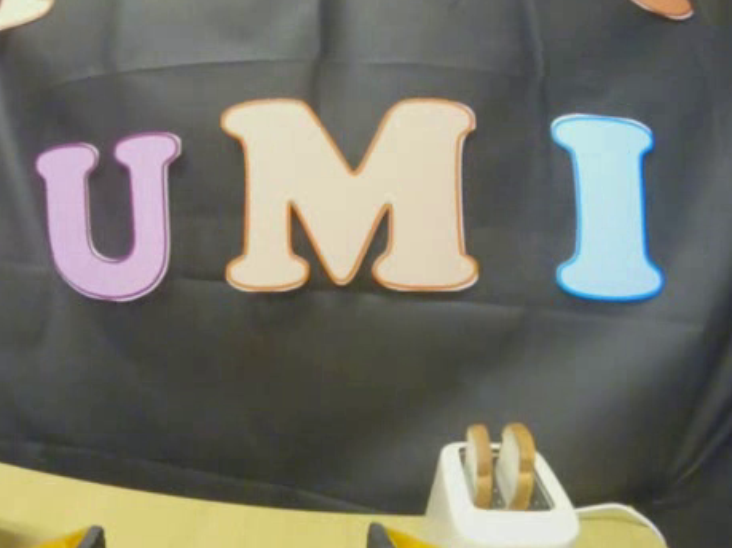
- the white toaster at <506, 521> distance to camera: 36.9 centimetres
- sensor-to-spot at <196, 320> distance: 71.7 centimetres
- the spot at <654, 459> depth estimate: 67.4 centimetres
